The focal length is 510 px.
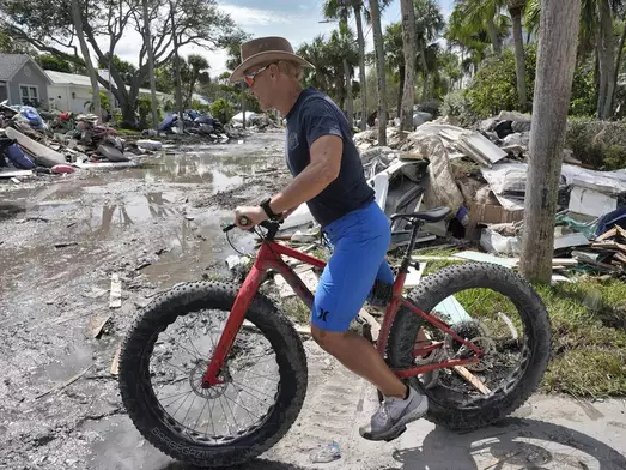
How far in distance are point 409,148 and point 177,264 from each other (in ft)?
14.7

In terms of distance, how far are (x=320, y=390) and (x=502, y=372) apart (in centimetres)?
126

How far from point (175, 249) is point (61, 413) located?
4.38 metres

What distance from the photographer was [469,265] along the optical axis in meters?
2.96

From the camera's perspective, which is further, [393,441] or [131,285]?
[131,285]

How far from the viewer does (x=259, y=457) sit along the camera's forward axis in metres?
2.88

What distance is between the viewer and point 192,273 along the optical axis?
6.48m

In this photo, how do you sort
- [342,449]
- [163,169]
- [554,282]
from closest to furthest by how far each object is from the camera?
[342,449] → [554,282] → [163,169]

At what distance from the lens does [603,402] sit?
3.32 metres

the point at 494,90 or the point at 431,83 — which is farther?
the point at 431,83

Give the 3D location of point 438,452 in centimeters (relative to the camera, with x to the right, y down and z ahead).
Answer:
(72, 124, 289)

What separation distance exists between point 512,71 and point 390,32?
78.1 feet

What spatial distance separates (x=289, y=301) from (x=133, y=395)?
8.20 feet

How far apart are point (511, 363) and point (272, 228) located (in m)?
1.95

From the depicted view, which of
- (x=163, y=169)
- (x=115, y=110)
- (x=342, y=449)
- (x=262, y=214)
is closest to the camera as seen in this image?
(x=262, y=214)

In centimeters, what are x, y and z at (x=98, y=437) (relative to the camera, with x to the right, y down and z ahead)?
(-133, 125, 311)

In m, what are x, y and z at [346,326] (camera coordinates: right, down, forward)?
(0.17, 0.45, 2.50)

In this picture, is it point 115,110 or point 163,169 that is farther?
point 115,110

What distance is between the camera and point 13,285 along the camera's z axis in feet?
19.4

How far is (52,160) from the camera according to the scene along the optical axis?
16.9m

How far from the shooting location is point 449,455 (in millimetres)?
2862

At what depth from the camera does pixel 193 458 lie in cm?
273

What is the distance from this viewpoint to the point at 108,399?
3549 mm
